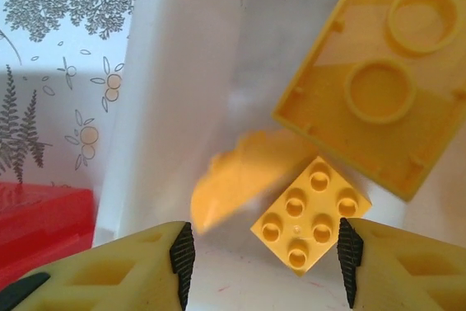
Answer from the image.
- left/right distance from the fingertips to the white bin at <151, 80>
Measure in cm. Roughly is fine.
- Left by 4 centimeters
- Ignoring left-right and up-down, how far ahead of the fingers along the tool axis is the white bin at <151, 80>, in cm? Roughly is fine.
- 3 centimeters
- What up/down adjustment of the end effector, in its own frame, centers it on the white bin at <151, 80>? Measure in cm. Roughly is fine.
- Up by 4 centimeters
